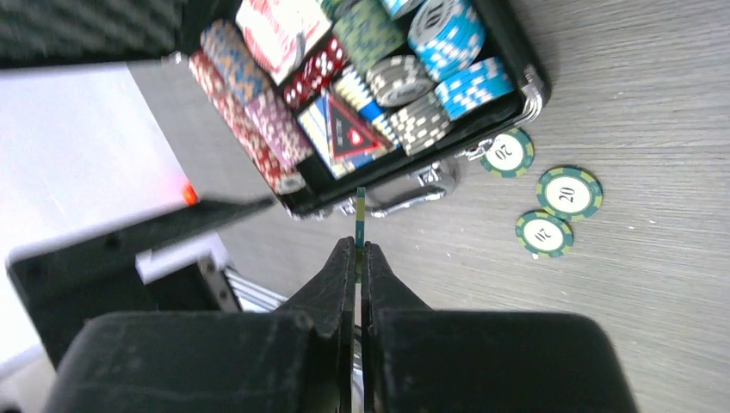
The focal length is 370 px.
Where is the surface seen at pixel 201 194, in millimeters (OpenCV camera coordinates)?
(-289, -24, 648)

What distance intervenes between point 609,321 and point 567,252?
2.55 inches

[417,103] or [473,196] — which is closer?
[417,103]

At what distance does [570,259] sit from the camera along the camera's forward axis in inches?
10.67

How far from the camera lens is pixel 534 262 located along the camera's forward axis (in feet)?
0.959

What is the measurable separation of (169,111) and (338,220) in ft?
1.088

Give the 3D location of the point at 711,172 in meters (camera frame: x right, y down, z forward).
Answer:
(0.180, -0.018, 0.193)

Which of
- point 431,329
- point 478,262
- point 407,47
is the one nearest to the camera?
point 431,329

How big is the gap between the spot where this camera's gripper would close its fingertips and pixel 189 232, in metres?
0.095

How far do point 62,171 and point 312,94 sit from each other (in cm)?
50.7

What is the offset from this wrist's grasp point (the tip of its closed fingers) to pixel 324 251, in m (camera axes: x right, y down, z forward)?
(-0.052, 0.041, 0.337)

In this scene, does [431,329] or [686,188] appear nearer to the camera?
[431,329]

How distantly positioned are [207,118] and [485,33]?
40.5 centimetres

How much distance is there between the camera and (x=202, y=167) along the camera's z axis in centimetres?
58.4

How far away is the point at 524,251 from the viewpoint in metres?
0.293

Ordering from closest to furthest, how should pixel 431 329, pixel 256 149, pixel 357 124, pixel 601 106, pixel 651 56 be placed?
pixel 431 329, pixel 651 56, pixel 601 106, pixel 357 124, pixel 256 149

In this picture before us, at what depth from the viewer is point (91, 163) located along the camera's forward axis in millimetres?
601

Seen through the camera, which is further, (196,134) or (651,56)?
(196,134)

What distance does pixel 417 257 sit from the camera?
0.377 metres

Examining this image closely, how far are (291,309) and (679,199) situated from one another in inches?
9.18

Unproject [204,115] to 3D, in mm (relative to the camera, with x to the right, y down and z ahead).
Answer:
(-217, -123, 494)

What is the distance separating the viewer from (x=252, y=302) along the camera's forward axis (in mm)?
757

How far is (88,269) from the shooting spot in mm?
178

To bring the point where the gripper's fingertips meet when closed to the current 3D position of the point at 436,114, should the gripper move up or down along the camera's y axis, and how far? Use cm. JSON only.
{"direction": "up", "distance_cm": 7.6}

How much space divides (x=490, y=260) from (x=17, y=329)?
0.692 m

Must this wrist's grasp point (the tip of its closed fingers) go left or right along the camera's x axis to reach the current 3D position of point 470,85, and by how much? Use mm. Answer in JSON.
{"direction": "right", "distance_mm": 59}

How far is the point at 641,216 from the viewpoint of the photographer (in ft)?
0.739
